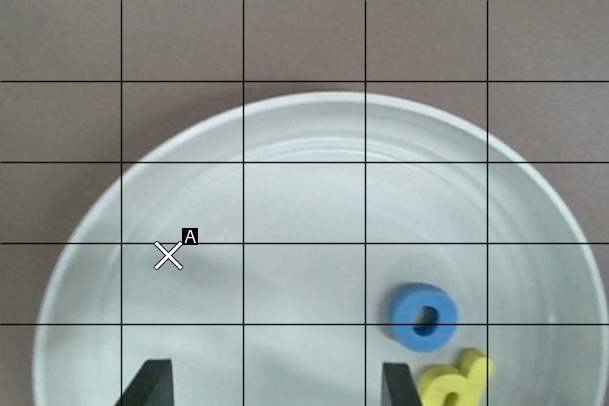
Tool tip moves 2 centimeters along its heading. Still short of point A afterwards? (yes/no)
Yes
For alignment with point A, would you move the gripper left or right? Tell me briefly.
Easy: left.
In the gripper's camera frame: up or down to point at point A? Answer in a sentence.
That's a move up.
